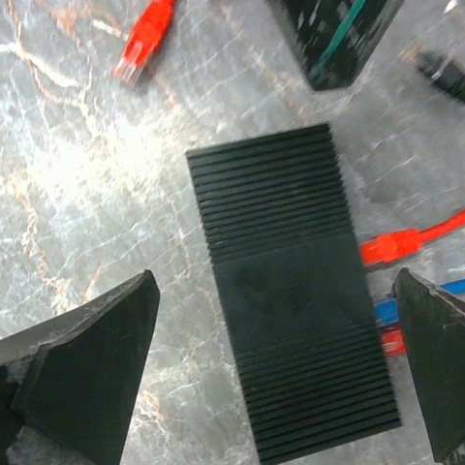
[request] Along the approach vector, what's the offset from the TCP to the red plug at pixel (395, 244)?
[reply] ~4.0 cm
[request] How far laterally do the gripper fingers have to travel to be aligned with the red plug at pixel (395, 244)?
[reply] Right by 5.6 cm
